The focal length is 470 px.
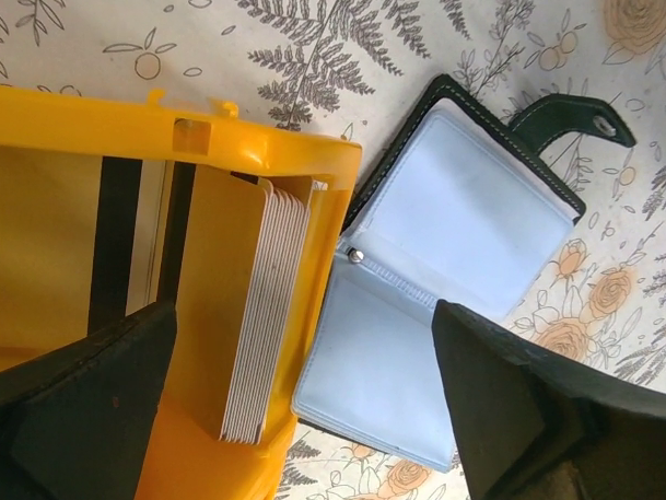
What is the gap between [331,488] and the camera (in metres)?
0.25

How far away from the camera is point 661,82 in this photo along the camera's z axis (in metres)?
0.22

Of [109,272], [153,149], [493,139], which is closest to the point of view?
[153,149]

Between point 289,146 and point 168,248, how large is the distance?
8.7 cm

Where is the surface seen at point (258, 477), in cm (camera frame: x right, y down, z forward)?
(-2.4, 7.3, 14.9)

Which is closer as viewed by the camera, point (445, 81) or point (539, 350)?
point (539, 350)

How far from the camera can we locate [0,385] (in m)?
0.08

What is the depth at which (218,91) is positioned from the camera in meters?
0.16

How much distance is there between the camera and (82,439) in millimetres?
86

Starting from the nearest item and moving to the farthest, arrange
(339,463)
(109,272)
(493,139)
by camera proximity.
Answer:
(109,272) < (493,139) < (339,463)

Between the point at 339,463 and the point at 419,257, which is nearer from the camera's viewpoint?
the point at 419,257

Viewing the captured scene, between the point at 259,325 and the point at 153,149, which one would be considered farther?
the point at 259,325

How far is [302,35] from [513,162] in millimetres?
101

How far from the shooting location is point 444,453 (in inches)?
8.31

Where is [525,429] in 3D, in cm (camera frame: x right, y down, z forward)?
(3.6, 3.4, 8.9)

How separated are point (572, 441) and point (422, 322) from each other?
0.14 metres

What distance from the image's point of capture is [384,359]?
0.19 metres

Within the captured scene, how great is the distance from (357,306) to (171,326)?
7.6cm

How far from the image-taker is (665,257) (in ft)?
0.86

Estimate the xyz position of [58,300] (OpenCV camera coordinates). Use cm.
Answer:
(-10.0, 1.8, 16.6)

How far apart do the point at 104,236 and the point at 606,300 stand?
0.25 m

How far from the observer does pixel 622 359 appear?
0.926ft

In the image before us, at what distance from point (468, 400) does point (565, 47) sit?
0.16 m
